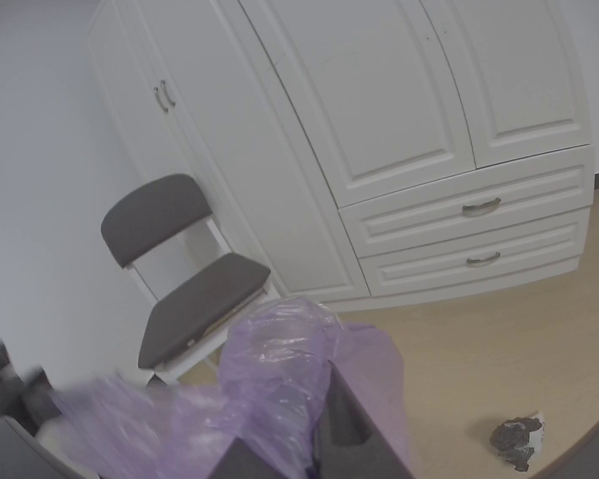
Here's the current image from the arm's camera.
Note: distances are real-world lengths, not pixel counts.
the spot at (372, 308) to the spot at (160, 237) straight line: 32.8 in.
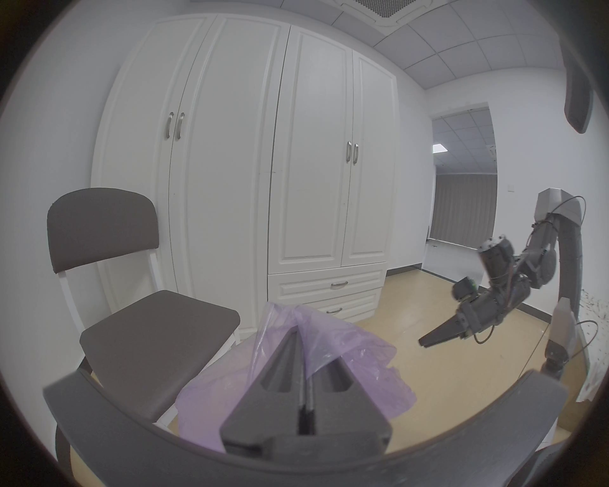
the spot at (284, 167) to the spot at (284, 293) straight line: 22.7 in.
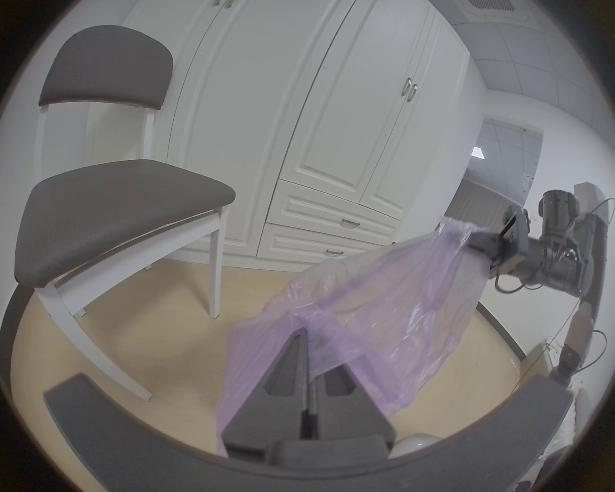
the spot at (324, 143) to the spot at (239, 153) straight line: 12.2 in.
